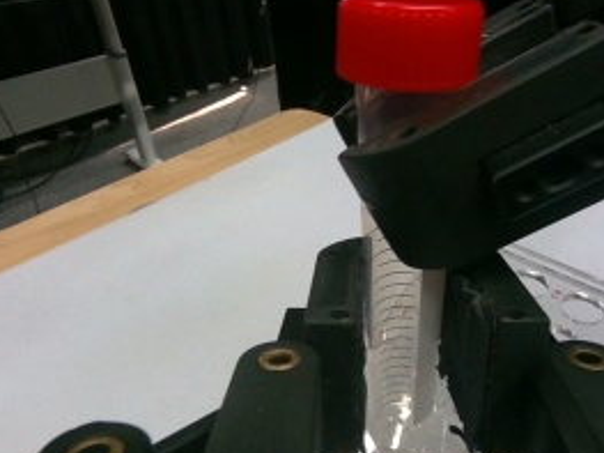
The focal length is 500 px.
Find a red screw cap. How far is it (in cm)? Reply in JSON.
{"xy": [409, 31], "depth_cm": 6.7}
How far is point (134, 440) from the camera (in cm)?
6.0
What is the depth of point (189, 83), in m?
2.253
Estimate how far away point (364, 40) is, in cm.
6.9
